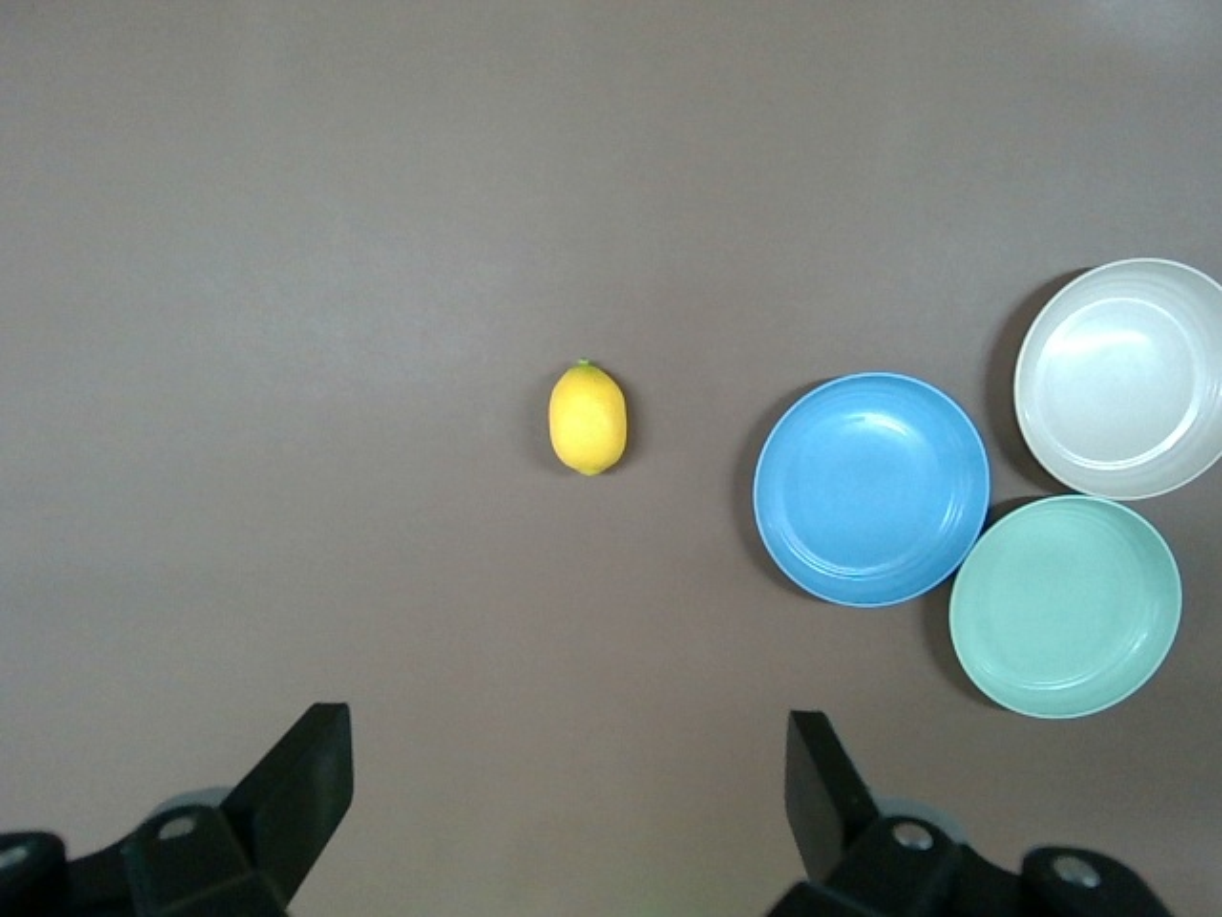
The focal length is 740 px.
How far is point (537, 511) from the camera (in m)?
0.649
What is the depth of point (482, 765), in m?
0.680
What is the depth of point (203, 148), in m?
0.610
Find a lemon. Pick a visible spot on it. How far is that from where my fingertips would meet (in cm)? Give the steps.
Where the fingertips would meet: pixel (570, 746), depth ≈ 16.4 cm
Lemon: pixel (587, 411), depth ≈ 57.8 cm
Ahead = object depth - fingertip depth = 57.8 - 16.4 = 41.4 cm
Right of the fingertips ≈ -1.3 cm
Down from the fingertips ≈ -10.5 cm
Total distance = √(ahead² + right² + down²) = √(41.4² + (-1.3)² + (-10.5)²) = 42.7 cm
